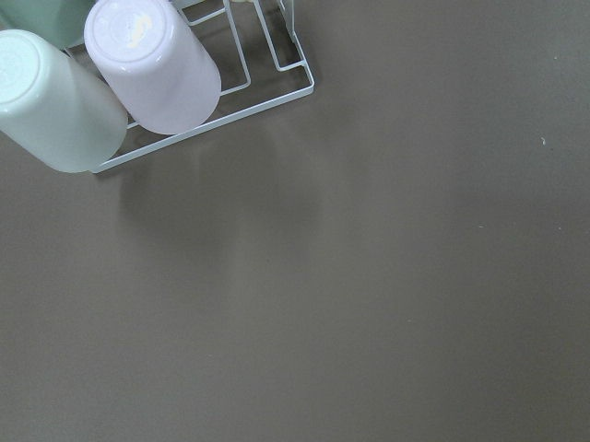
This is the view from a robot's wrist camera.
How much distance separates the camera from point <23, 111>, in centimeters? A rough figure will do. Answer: Depth: 25 cm.
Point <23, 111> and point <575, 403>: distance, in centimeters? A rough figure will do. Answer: Roughly 49 cm.
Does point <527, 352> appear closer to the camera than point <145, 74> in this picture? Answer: No
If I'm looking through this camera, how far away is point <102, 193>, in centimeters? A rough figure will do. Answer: 41 cm from the camera.
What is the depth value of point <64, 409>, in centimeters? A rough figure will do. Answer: 38 cm.
